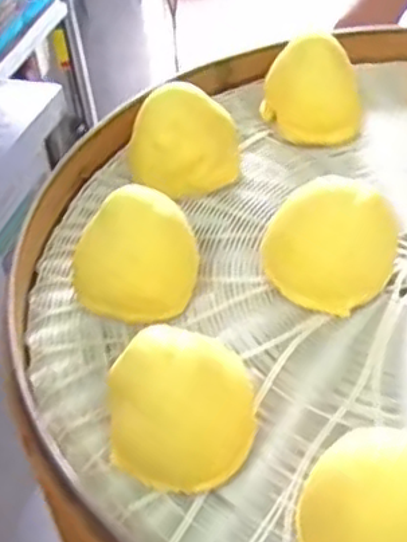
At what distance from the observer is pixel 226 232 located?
524 millimetres

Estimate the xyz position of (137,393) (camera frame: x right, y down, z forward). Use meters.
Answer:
(-0.031, 0.057, 0.369)

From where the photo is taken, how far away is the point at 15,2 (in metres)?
1.340

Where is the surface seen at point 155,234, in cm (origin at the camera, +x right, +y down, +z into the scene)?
(-2.7, -2.1, 43.6)

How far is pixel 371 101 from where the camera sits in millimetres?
608

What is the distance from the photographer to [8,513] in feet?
3.799

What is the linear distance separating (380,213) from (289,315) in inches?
3.13

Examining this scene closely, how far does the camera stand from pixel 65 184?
54.3 cm

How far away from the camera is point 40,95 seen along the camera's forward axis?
1070mm

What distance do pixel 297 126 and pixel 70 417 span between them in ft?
0.909

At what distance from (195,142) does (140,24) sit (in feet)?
4.969

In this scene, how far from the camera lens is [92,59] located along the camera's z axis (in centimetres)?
186.4

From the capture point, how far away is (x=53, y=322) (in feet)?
1.562

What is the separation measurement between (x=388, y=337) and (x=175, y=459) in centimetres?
14.8

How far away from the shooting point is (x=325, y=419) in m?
0.413

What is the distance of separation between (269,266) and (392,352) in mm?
86

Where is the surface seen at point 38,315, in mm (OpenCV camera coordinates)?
(-102, 27, 478)

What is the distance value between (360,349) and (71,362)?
0.165 m
